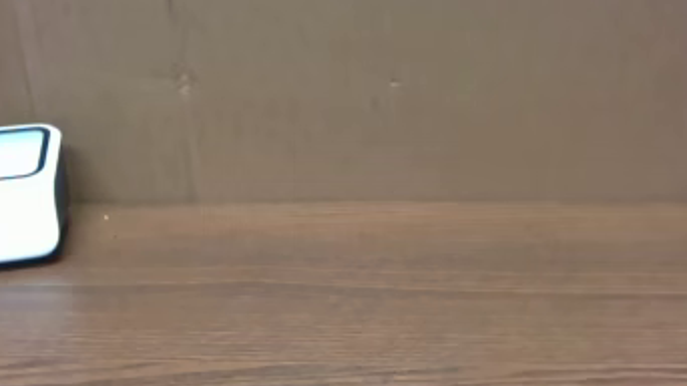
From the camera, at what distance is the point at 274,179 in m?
0.628

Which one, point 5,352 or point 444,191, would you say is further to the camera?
point 444,191

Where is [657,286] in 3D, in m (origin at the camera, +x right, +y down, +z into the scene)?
(0.227, 0.068, 0.474)

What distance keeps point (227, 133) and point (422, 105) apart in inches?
7.14

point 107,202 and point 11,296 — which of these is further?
point 107,202

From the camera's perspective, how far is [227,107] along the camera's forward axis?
60.2 cm

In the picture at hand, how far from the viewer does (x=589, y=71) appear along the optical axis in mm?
570

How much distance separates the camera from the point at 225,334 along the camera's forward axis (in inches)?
16.93

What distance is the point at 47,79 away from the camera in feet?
1.976

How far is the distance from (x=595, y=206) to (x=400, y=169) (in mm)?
181

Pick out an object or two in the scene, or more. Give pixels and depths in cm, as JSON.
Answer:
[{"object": "white scanner", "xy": [1, 194], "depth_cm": 49.9}]

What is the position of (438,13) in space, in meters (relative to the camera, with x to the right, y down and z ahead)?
(0.080, -0.150, 0.559)

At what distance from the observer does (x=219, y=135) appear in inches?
24.15

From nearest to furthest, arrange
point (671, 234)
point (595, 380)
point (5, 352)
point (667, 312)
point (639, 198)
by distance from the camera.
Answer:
point (595, 380)
point (5, 352)
point (667, 312)
point (671, 234)
point (639, 198)

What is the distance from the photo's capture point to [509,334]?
0.424 m

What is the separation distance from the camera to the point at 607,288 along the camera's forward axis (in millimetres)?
475

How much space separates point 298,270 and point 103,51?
0.274 metres

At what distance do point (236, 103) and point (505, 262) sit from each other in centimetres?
27.7
